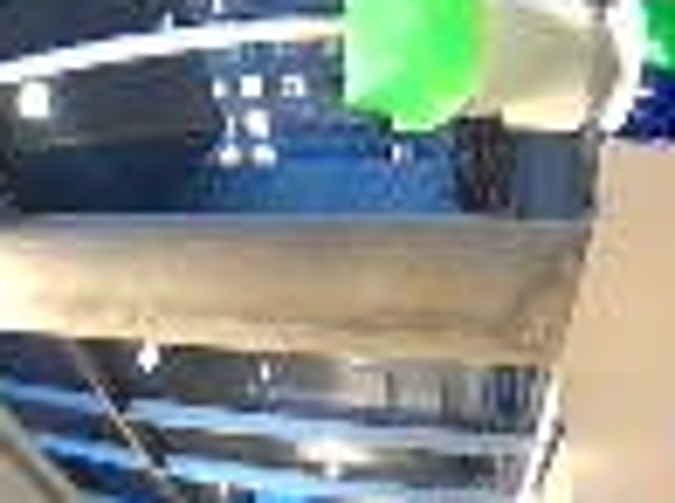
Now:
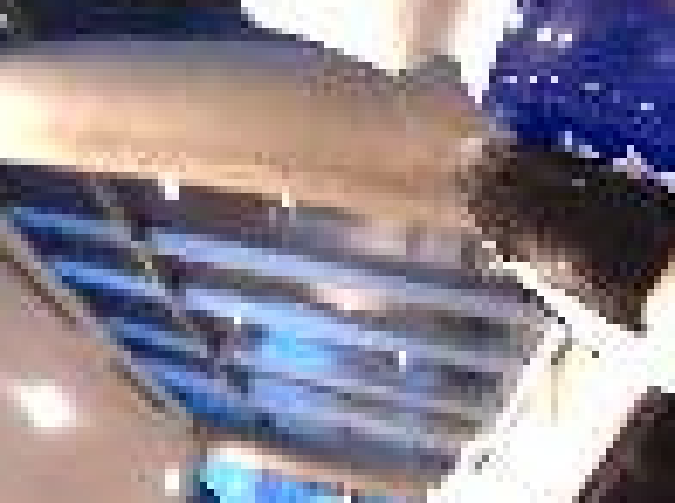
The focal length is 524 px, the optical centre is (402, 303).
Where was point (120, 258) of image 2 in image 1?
[103, 431]
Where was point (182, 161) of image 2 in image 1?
[165, 323]
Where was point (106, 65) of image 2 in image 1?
[92, 233]
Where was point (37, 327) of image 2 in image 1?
[23, 501]
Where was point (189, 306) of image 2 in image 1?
[175, 476]
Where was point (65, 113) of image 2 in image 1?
[52, 277]
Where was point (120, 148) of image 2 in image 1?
[105, 310]
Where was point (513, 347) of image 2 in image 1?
[502, 485]
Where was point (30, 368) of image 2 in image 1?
out of view
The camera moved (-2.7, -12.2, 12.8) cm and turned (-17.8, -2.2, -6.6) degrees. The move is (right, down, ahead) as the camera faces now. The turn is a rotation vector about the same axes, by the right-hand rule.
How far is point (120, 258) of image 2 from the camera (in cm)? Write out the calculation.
Match in image 1: (103, 431)
Lens distortion: too large to triangulate
Depth by eye: about 414.3 cm
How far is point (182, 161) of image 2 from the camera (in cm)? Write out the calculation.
Match in image 1: (165, 323)
Lens distortion: too large to triangulate
Depth by eye: about 190.4 cm
